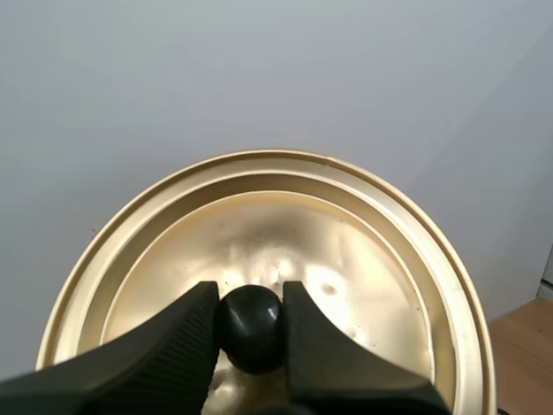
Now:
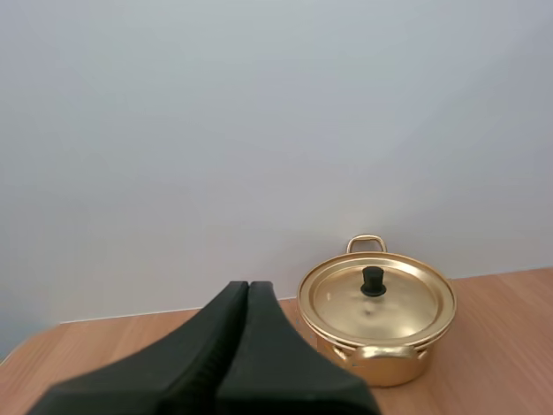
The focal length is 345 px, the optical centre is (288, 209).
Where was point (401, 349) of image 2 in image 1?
out of view
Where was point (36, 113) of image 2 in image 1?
out of view
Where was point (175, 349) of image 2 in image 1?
on the gripper
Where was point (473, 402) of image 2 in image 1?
out of view
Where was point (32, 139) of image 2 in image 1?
out of view
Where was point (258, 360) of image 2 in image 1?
on the gripper
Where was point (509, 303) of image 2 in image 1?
out of view
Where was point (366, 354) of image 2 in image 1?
out of view
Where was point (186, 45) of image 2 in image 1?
out of view
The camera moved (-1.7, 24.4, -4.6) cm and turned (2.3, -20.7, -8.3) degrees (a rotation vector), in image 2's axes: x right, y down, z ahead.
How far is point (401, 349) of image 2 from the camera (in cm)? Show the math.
In image 1: out of view, so can't triangulate
Depth by eye ~ 28.5 cm
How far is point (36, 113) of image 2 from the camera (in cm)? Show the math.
In image 1: out of view, so can't triangulate
Depth by eye ~ 38.5 cm
